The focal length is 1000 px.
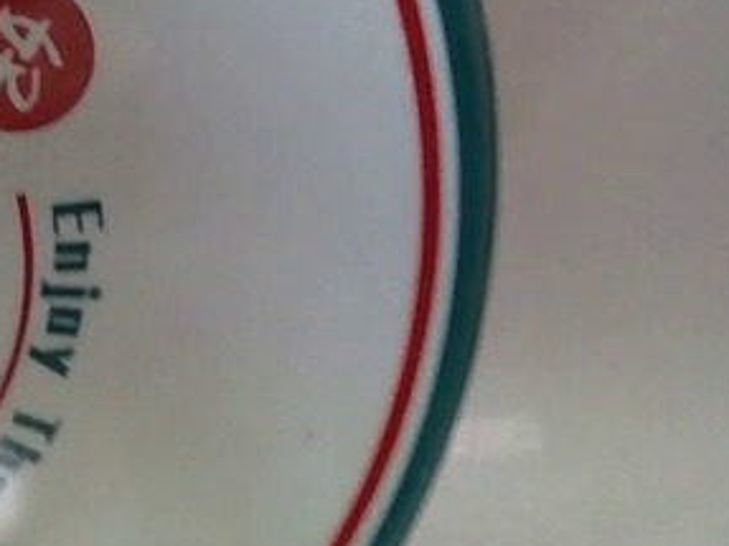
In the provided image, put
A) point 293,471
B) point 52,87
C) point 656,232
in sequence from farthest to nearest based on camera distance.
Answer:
point 656,232 → point 293,471 → point 52,87

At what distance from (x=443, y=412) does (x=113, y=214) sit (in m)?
0.047

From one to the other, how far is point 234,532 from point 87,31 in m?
0.063

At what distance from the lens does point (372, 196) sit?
11.4 cm

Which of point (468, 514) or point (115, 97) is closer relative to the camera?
point (115, 97)

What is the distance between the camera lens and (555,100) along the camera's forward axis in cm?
13.7

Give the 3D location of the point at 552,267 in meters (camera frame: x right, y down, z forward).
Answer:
(0.026, -0.001, 0.145)

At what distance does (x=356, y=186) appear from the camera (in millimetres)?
113

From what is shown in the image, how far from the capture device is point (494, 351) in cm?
14.6

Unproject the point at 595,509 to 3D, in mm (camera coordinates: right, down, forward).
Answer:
(36, 37, 164)

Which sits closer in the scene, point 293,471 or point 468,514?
point 293,471

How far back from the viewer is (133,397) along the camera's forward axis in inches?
4.57

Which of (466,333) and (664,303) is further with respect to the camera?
(664,303)

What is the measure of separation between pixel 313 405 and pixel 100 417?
0.026m

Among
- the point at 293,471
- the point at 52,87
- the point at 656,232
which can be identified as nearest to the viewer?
the point at 52,87

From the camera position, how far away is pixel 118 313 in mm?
113

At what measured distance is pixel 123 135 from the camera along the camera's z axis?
107mm

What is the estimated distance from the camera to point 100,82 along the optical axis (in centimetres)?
10.4

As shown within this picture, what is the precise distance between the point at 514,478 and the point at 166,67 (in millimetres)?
84

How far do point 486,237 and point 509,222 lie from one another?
0.76 inches

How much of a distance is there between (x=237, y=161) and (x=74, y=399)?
34mm

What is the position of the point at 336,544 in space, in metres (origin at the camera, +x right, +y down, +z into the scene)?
(-0.004, 0.034, 0.127)

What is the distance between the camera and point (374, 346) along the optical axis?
12.1 cm
